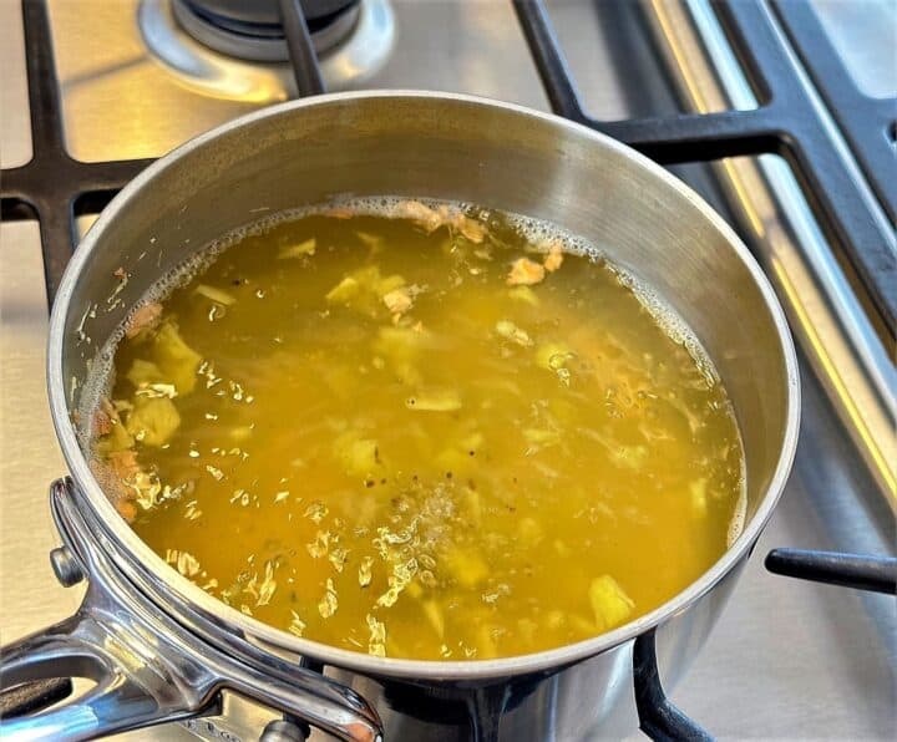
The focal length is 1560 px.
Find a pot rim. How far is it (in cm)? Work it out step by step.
Position in the image: (353, 656)
Opposite edges: (54, 401), (789, 457)
Size in the image = sqrt((789 - 54)^2 + (457 - 401)^2) = 737 px
True size ≈ 17.8 cm
Distance = focal length * true size / size in the image = 1560 * 17.8 / 737 = 37.7 cm
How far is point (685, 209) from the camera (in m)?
0.489
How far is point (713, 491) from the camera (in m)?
0.476
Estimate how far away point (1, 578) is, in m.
0.456
